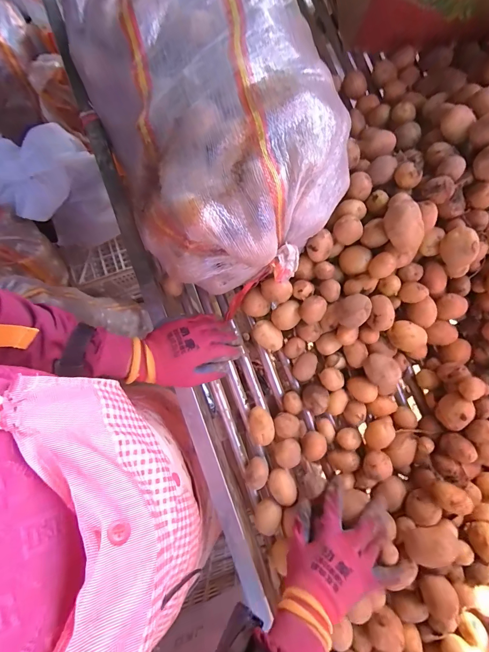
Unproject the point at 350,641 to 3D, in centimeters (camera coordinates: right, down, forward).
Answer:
(14.8, 43.9, 43.7)

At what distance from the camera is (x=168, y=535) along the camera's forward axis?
1.110ft

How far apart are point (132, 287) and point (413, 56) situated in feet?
3.383

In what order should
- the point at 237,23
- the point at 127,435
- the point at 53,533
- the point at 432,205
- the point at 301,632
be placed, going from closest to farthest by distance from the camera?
1. the point at 53,533
2. the point at 127,435
3. the point at 301,632
4. the point at 237,23
5. the point at 432,205

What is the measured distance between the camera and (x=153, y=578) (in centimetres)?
22.7

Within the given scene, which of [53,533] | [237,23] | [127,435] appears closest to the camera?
[53,533]

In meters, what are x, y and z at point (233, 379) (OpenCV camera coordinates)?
(-0.018, 0.086, 0.503)

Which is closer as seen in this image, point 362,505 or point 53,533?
point 53,533

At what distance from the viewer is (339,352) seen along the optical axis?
1.635 feet

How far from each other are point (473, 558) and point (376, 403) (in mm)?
232

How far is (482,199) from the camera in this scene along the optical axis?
1.420 feet

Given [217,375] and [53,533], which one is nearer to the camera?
[53,533]

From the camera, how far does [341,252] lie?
48.6cm

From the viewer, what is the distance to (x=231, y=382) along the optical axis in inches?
19.78

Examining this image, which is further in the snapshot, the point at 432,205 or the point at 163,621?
the point at 432,205

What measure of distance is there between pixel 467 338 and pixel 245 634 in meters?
0.495

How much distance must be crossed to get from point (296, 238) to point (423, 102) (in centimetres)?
35.7

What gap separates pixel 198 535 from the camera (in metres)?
0.412

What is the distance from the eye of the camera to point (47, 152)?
786 mm

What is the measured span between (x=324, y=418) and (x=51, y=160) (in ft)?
2.909

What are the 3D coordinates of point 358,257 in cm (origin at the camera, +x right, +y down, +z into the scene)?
(16.9, -10.2, 46.6)

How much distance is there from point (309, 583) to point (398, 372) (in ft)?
0.962

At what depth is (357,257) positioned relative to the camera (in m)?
0.466
